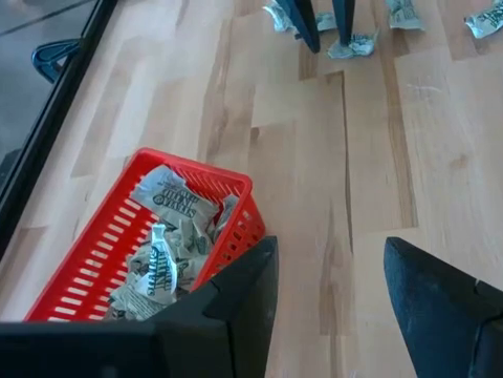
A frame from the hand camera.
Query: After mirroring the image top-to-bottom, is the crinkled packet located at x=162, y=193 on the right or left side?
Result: left
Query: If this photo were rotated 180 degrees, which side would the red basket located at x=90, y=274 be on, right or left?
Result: right
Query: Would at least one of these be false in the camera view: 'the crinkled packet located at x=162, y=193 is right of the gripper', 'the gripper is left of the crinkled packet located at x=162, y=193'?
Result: yes
